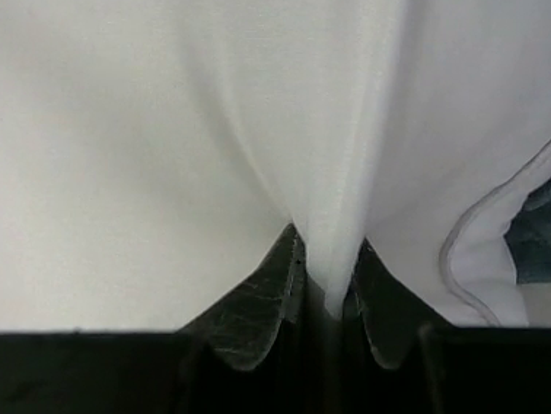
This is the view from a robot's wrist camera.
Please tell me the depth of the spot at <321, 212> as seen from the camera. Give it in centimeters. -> 12.2 cm or so.
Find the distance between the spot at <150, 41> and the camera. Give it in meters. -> It's 0.170 m away.
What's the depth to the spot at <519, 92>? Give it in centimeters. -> Looks like 14.6 cm.
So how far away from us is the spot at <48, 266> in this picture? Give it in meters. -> I'd say 0.193 m.
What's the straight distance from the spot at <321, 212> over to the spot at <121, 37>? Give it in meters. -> roughly 0.093 m
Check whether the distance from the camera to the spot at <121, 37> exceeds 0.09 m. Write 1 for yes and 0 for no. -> 1
